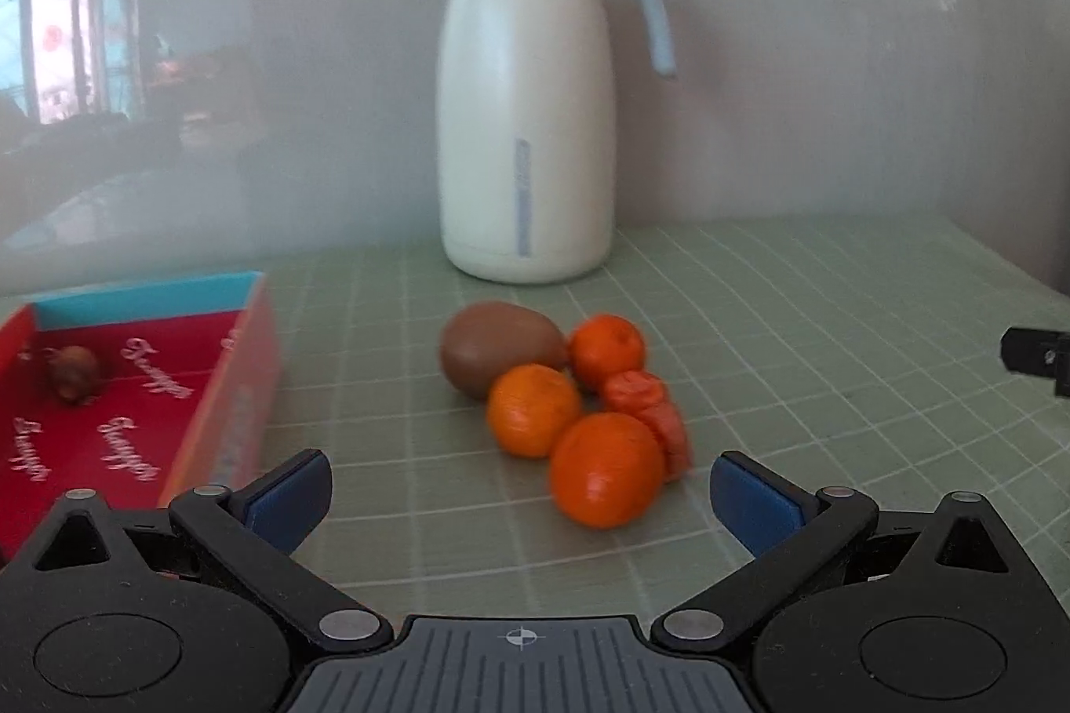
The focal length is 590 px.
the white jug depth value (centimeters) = 35.3
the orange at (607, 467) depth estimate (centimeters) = 19.1
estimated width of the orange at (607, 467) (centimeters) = 4.0
